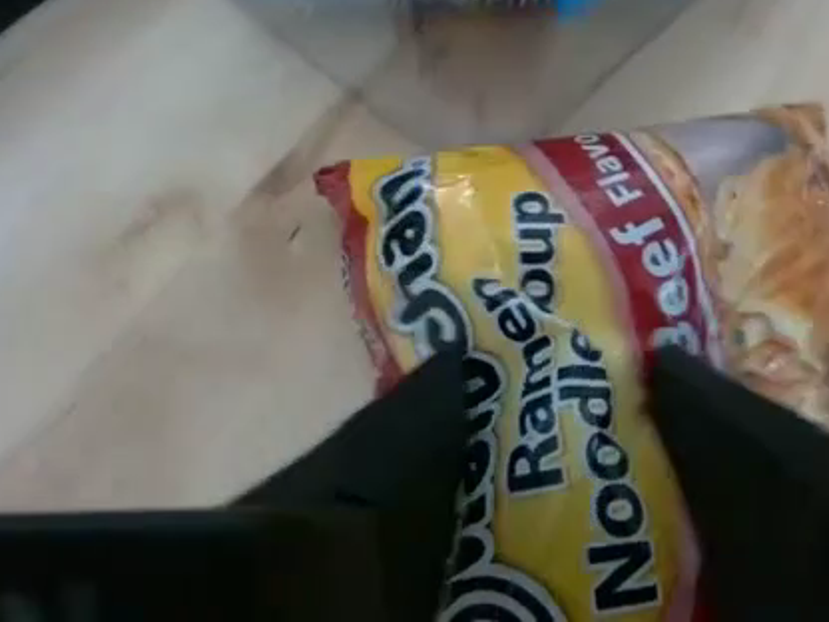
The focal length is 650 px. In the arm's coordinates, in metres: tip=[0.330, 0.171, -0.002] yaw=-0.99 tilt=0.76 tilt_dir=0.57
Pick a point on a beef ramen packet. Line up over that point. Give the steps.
Beef ramen packet: pixel (586, 313)
Where the gripper would land: (560, 383)
Error right in the picture: about 0.002 m
Error up in the picture: about 0.006 m
Picture right, in the arm's axes = (cos(yaw), sin(yaw)) = (cos(-0.99), sin(-0.99)) = (0.549, -0.836)
Picture up, in the arm's axes = (-sin(yaw), cos(yaw)) = (0.836, 0.549)
Move = error right * picture right + error up * picture up = 0.002 * (0.549, -0.836) + 0.006 * (0.836, 0.549) = (0.006, 0.002) m
Target = tip + move = (0.330, 0.171) + (0.006, 0.002) = (0.336, 0.173) m
Length of the move = sqrt(0.006^2 + 0.002^2) = 0.006 m
Lined up already (within 0.02 m)? 0.006 < 0.02, so yes
